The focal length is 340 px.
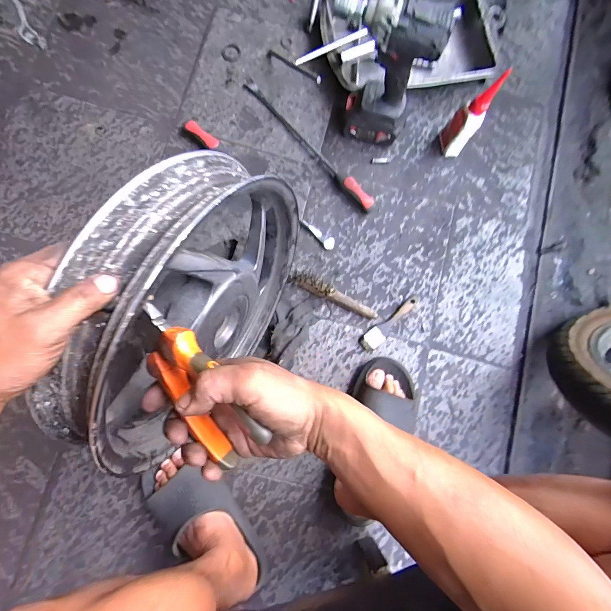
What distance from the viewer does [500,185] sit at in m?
0.71

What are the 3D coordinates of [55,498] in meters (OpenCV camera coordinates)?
(-0.413, 0.319, 0.554)

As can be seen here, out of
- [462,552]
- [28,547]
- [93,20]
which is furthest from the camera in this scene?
[93,20]

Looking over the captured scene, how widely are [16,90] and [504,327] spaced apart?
1.06m

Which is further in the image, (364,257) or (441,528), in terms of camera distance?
(364,257)

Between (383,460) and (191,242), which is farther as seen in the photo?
(191,242)

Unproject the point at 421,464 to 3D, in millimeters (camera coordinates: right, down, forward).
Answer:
(85, 117, 247)

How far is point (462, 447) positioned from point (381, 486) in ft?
1.52

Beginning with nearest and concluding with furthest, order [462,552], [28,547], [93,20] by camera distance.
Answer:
[462,552], [28,547], [93,20]

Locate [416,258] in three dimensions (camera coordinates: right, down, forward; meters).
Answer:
(0.222, -0.095, 0.670)

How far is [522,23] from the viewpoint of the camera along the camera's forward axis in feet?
2.54

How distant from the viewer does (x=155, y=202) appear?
0.28 meters

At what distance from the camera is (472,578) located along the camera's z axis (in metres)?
0.22

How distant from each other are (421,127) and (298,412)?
2.292 feet

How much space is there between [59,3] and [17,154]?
13.20 inches

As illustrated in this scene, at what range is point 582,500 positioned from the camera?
321mm

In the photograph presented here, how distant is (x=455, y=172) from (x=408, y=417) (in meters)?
0.51

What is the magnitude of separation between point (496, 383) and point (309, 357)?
36.3 cm

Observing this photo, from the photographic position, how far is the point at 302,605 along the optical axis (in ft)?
1.79

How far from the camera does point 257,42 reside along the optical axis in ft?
2.31

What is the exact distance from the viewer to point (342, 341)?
24.95 inches

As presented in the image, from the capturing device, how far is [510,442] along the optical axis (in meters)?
0.65

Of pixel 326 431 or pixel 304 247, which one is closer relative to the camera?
pixel 326 431
